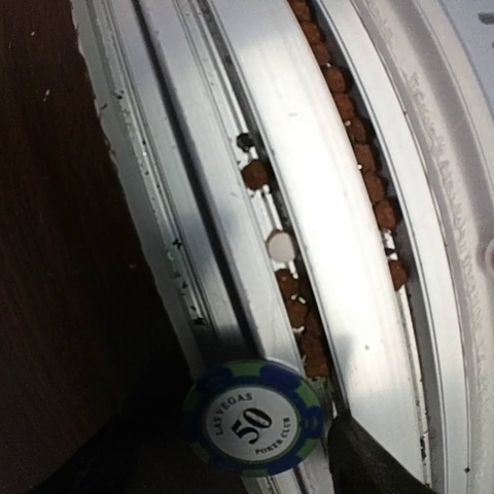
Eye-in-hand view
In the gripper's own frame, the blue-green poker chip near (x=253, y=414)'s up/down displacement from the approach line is 8 millimeters up.
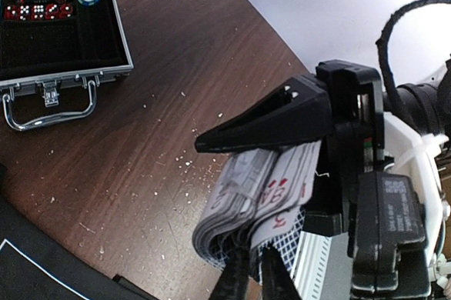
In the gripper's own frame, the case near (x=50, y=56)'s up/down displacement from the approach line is 64 millimeters up.
